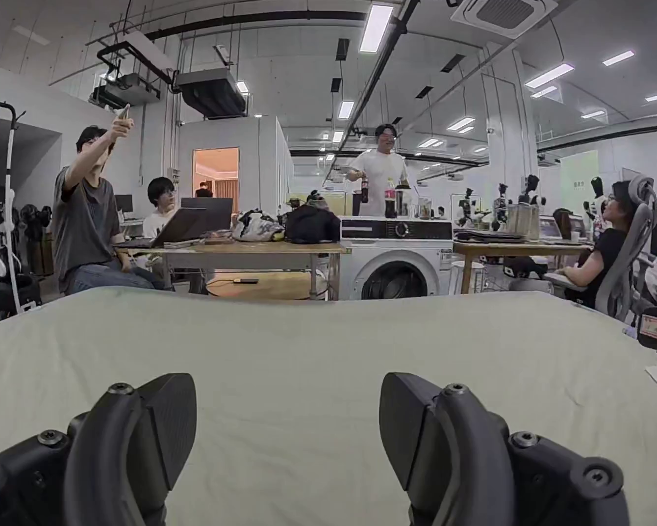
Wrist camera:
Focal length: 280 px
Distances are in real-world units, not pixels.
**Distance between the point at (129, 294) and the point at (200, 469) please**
The distance from the point at (129, 294) to the point at (200, 469) is 877 mm.

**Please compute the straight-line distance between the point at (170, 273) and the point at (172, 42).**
From the point at (170, 273) to the point at (172, 42) it is 6012 mm.

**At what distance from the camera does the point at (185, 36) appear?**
The depth of the point at (185, 36) is 4232 mm.

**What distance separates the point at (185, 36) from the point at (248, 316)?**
Between the point at (185, 36) and the point at (248, 316), the distance is 6816 mm.

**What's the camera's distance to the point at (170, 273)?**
Relative to the camera, the point at (170, 273) sits at a depth of 1310 mm.

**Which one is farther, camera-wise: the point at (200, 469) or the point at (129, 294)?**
Between the point at (129, 294) and the point at (200, 469), the one that lies farther from the camera is the point at (129, 294).

